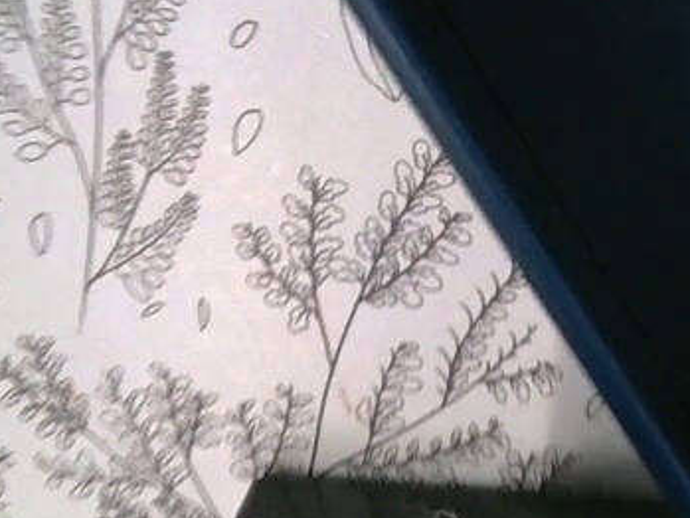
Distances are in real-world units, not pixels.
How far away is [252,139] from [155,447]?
0.177ft

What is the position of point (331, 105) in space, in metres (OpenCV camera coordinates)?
(-0.002, -0.021, 0.118)

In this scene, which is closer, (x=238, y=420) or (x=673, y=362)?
(x=673, y=362)

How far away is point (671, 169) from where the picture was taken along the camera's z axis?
0.357ft

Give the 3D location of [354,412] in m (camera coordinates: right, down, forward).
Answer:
(0.002, 0.024, 0.131)

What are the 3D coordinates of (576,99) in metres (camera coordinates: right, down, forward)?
(0.030, -0.021, 0.109)

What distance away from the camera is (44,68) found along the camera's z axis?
12.6 cm

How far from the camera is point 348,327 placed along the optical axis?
127 mm

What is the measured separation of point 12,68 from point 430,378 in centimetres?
7.5

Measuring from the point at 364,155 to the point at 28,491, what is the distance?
8.3cm

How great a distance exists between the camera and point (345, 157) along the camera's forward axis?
0.119 m

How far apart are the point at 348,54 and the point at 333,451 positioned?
0.199 ft

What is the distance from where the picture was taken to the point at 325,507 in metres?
0.128

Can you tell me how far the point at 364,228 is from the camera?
122 mm

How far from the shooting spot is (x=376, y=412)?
130 mm

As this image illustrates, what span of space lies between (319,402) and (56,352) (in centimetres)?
4.3

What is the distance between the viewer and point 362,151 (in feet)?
0.389

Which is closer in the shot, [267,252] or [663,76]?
[663,76]

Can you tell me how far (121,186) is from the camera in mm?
129

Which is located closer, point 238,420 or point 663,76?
point 663,76
